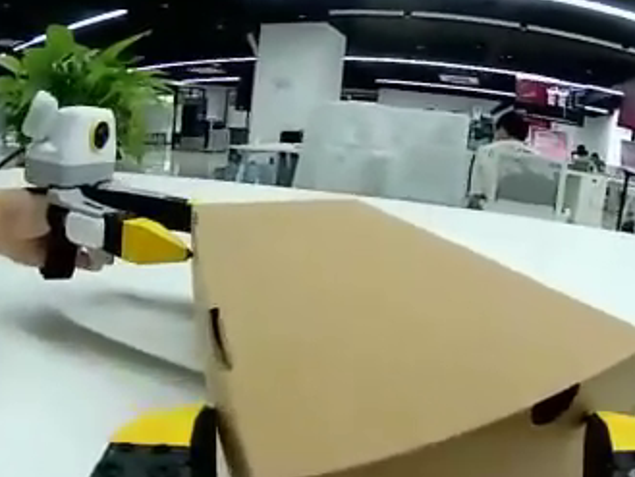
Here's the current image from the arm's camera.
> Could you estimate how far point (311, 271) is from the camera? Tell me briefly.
Close to 189 millimeters.
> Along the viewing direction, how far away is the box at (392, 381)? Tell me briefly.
Close to 104 millimeters.
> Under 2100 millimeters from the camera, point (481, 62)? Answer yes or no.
No.
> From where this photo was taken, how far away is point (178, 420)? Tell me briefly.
100 millimeters.
